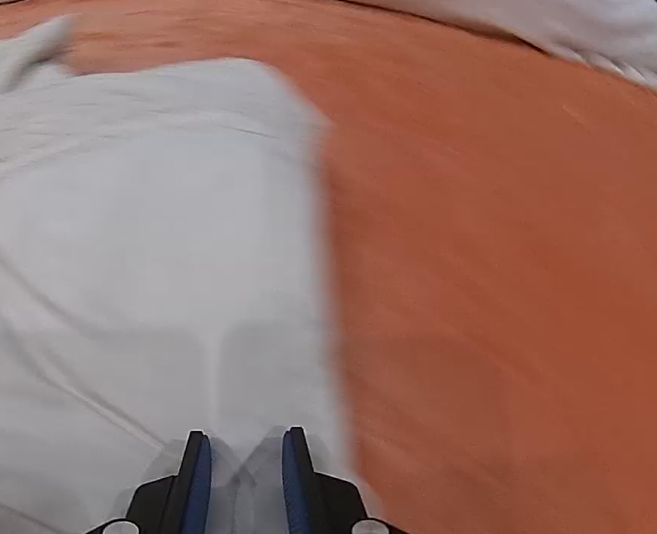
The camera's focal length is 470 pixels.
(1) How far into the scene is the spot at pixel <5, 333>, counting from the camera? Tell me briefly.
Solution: About 0.116 metres.
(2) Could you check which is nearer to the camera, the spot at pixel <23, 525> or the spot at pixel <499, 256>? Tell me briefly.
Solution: It looks like the spot at pixel <23, 525> is nearer.
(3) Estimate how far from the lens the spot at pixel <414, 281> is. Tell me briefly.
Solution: Looks like 0.196 metres.
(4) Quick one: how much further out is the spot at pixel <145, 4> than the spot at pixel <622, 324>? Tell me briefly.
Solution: The spot at pixel <145, 4> is farther by 0.244 metres.
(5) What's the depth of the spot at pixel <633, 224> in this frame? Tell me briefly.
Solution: Depth: 0.290 metres.
